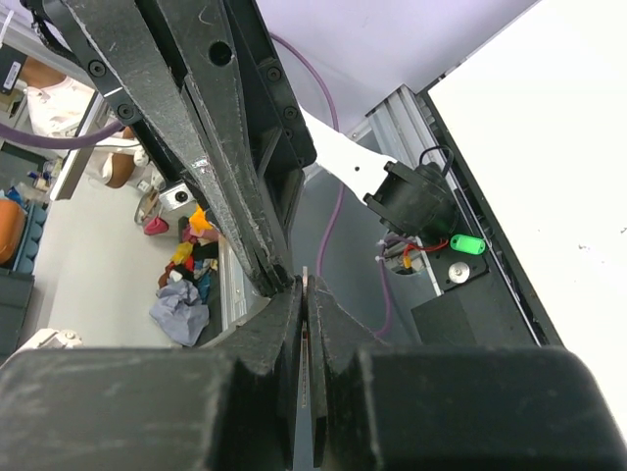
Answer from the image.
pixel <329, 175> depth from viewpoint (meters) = 0.78
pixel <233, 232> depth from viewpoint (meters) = 0.12
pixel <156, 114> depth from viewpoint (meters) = 0.13
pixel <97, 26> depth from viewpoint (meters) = 0.13
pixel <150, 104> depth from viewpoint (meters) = 0.13
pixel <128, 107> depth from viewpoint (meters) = 0.15
